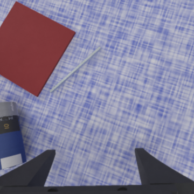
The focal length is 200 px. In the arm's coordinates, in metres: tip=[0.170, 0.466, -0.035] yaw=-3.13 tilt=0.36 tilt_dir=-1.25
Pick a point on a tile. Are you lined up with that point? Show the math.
Tile: pixel (27, 48)
Spot straight below the gripper: (96, 149)
Error right in the image ≈ -0.062 m
Error up in the image ≈ 0.090 m
Image right, in the arm's axes = (cos(yaw), sin(yaw)) = (cos(-3.13), sin(-3.13)) = (-1.000, -0.012)
Image up, in the arm's axes = (-sin(yaw), cos(yaw)) = (0.012, -1.000)
Move = error right × image right + error up × image up = -0.062 × (-1.000, -0.012) + 0.090 × (0.012, -1.000) = (0.063, -0.089) m
Target = tip + move = (0.170, 0.466) + (0.063, -0.089) = (0.233, 0.377) m
Length of the move = √(0.063² + (-0.089)²) = 0.109 m
Lined up (within 0.02 m)? 0.109 ≥ 0.02, so no
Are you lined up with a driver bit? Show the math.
Driver bit: pixel (75, 69)
Spot straight below the gripper: (96, 149)
Error right in the image ≈ -0.017 m
Error up in the image ≈ 0.067 m
Image right, in the arm's axes = (cos(yaw), sin(yaw)) = (cos(-3.13), sin(-3.13)) = (-1.000, -0.012)
Image up, in the arm's axes = (-sin(yaw), cos(yaw)) = (0.012, -1.000)
Move = error right × image right + error up × image up = -0.017 × (-1.000, -0.012) + 0.067 × (0.012, -1.000) = (0.018, -0.067) m
Target = tip + move = (0.170, 0.466) + (0.018, -0.067) = (0.188, 0.399) m
Length of the move = √(0.018² + (-0.067)²) = 0.069 m
Lined up (within 0.02 m)? 0.069 ≥ 0.02, so no
